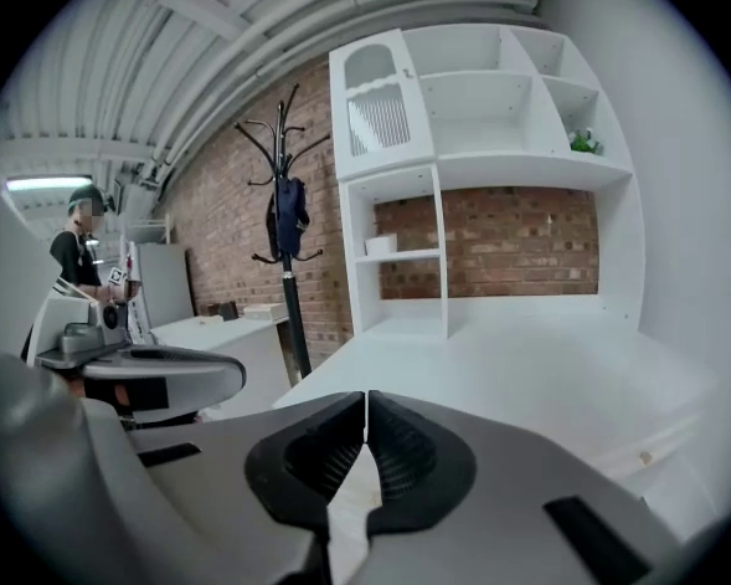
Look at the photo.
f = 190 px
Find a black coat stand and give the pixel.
(x=294, y=318)
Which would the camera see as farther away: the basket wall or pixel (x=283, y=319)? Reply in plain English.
I can't spot any basket wall.
